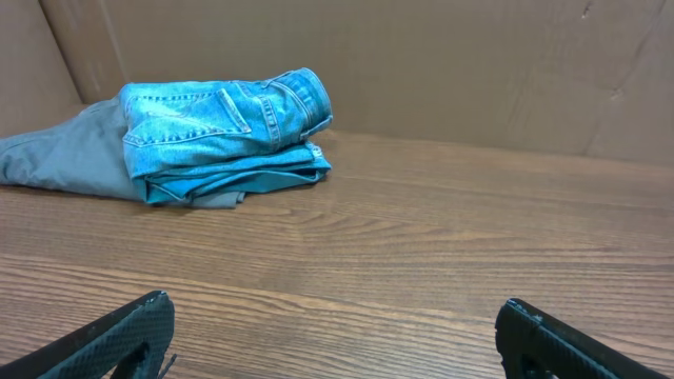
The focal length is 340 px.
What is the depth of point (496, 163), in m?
0.552
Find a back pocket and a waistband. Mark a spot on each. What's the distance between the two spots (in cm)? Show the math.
Back pocket: pixel (174, 119), depth ≈ 39.3 cm
Waistband: pixel (300, 79), depth ≈ 42.7 cm
Gap across the image ≈ 15.3 cm
Depth gap = 42.7 - 39.3 = 3.4 cm
Total distance = sqrt(gap across the image^2 + depth gap^2) = sqrt(15.3^2 + 3.4^2) = 15.7 cm
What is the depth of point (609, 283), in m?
0.337
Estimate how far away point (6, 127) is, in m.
0.533
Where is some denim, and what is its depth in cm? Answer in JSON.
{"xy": [187, 143], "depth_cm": 37.3}
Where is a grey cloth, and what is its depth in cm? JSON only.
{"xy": [64, 158], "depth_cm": 40.0}
